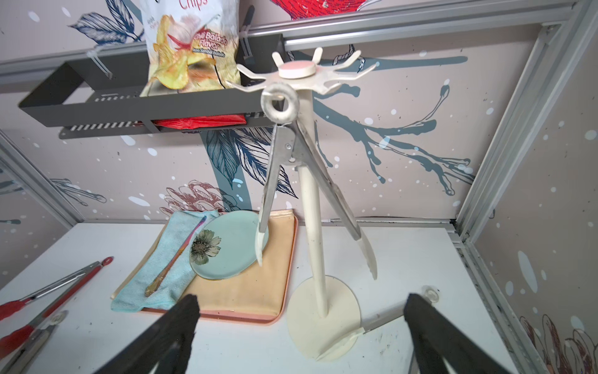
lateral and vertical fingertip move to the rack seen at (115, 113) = Left: 27.0 centimetres, up: 3.8 centimetres.
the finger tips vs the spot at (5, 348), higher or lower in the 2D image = Higher.
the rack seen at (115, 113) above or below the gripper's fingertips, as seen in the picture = Above.
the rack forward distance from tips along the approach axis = 24.9 centimetres.
